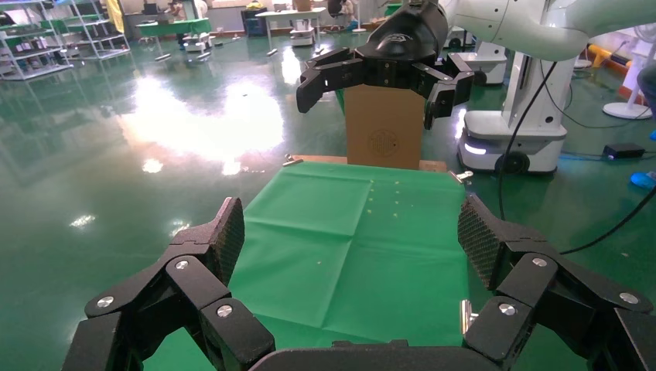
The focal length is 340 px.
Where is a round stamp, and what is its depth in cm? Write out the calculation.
Pixel: (384, 142)
Opposite edges: (368, 142), (397, 142)
Size in the image = 397 - 368 = 29 px
True size ≈ 13.9 cm
Depth = focal length · true size / size in the image = 340 · 13.9 / 29 = 163.0 cm
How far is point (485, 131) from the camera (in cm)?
205.6
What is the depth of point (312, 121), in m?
3.109
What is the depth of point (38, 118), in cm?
336.4
